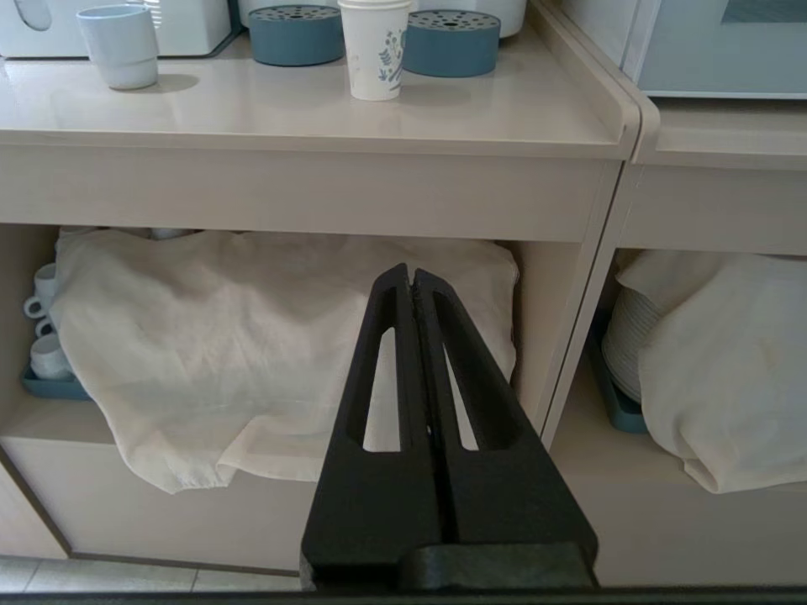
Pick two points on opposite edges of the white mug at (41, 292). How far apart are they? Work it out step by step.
Real size ≈ 10.1 cm
Edges: (32, 317), (53, 263)
Apparent size = √((53 - 32)² + (317 - 263)²) = 58 px
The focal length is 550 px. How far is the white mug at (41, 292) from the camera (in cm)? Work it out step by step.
Distance = focal length × real size / apparent size = 550 × 10.1 / 58 = 95.8 cm
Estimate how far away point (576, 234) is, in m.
0.547
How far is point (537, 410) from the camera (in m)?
0.708
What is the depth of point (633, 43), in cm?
53.4
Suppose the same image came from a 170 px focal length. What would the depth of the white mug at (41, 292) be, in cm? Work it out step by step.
Distance = focal length × real size / apparent size = 170 × 10.1 / 58 = 29.6 cm
